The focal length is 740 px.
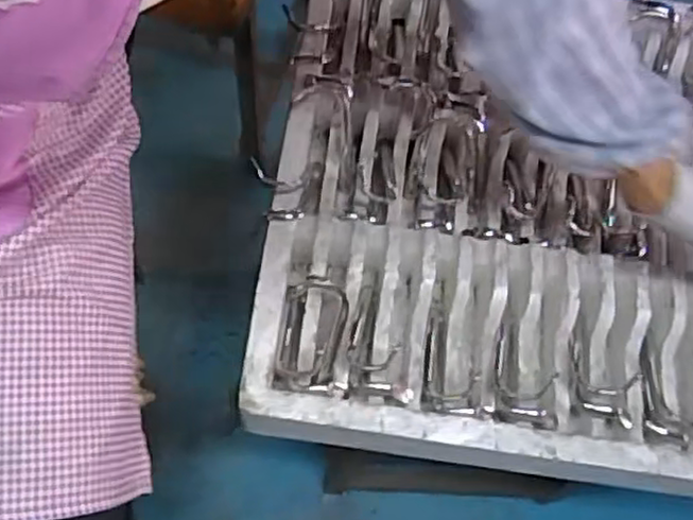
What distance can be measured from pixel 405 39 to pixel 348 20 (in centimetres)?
7.0

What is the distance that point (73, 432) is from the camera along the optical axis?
46.9cm

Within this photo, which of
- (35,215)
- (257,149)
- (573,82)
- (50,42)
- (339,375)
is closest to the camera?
(50,42)

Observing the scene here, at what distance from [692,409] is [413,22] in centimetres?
50.5

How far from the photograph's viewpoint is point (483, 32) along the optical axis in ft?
1.61

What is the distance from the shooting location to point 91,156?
509 millimetres

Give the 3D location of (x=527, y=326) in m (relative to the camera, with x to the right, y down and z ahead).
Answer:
(0.175, 0.064, 0.723)

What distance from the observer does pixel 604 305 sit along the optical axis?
722 millimetres

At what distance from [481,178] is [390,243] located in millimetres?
147

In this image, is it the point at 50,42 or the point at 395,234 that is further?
the point at 395,234

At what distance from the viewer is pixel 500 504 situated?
3.912ft

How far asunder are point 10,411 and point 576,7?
44.4cm

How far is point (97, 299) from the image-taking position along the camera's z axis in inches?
19.49

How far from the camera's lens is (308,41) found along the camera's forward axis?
31.53 inches

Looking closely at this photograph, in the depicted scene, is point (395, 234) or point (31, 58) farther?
point (395, 234)

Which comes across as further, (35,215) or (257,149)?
(257,149)

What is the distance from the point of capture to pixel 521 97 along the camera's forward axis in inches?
20.53

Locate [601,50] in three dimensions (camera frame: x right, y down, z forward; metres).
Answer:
(0.172, -0.142, 0.508)

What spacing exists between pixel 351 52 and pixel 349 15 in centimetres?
4.4

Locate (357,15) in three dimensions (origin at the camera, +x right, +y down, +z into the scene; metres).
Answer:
(0.011, -0.282, 0.855)

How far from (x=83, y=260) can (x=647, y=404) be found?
523mm

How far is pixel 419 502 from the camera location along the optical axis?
3.806 feet

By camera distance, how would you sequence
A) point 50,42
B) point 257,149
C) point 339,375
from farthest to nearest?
point 257,149
point 339,375
point 50,42
